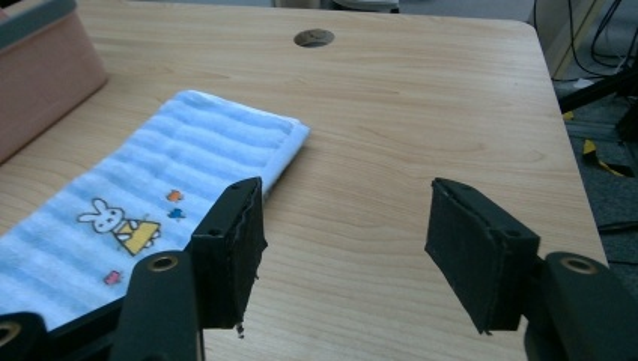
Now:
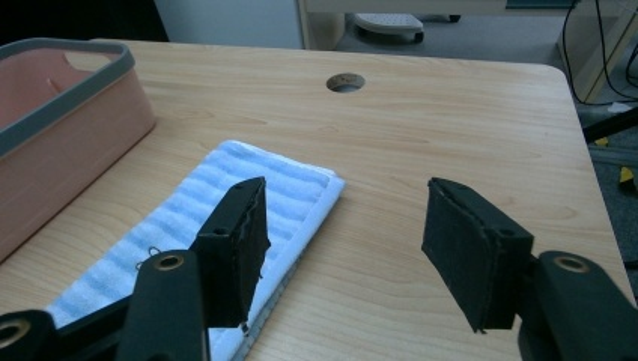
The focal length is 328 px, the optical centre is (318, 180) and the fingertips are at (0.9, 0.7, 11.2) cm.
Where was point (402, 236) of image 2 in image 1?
[369, 182]
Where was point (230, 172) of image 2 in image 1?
[187, 122]
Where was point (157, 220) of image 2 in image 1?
[102, 170]
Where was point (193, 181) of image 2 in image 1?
[145, 132]
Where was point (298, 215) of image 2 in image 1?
[259, 162]
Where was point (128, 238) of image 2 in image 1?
[69, 189]
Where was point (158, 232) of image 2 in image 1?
[104, 182]
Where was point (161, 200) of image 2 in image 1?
[109, 153]
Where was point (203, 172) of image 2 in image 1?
[158, 123]
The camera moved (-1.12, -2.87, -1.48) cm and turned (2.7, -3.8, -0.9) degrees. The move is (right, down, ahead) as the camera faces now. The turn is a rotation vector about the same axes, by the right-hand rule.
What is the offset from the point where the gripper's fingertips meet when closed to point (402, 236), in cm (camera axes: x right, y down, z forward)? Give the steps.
In image 1: (369, 182)
Lens distortion: small
Corrected for the turn = (369, 182) rotated by (-2.7, 3.8, 0.9) degrees = (391, 199)
Disparity in y = 199 - 236 = -37 px
Pixels from centre = 199 - 180 = 19 px
Depth = (focal length · move down - pixels from centre · move ahead) / disparity = (328 · (-2.87) - 19 · (-1.48)) / (-37) = (-941.36 - (-28.12)) / (-37) = -913.24 / (-37) = 24.7 cm
Right of the camera = (x - centre x) · depth / focal length = (402 - 318) · 24.7 / 328 = 6.3 cm
Down from the camera = (y - centre y) · depth / focal length = (236 - 180) · 24.7 / 328 = 4.2 cm
Offset = (right, down, depth) - fingertips = (6.3, 4.2, 24.7) - (0.9, 0.7, 11.2) = (5.4, 3.5, 13.5) cm
Between the fingers? no
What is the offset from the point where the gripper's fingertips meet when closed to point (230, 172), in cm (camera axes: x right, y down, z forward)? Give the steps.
In image 1: (187, 122)
Lens distortion: small
Corrected for the turn = (187, 122) rotated by (-2.7, 3.8, 0.9) degrees = (213, 137)
Disparity in y = 137 - 172 = -35 px
Pixels from centre = 137 - 180 = -43 px
Depth = (focal length · move down - pixels from centre · move ahead) / disparity = (328 · (-2.87) - (-43) · (-1.48)) / (-35) = (-941.36 - 63.64) / (-35) = -1005 / (-35) = 28.7 cm
Right of the camera = (x - centre x) · depth / focal length = (230 - 318) · 28.7 / 328 = -7.7 cm
Down from the camera = (y - centre y) · depth / focal length = (172 - 180) · 28.7 / 328 = -0.7 cm
Offset = (right, down, depth) - fingertips = (-7.7, -0.7, 28.7) - (0.9, 0.7, 11.2) = (-8.6, -1.4, 17.5) cm
Between the fingers? no
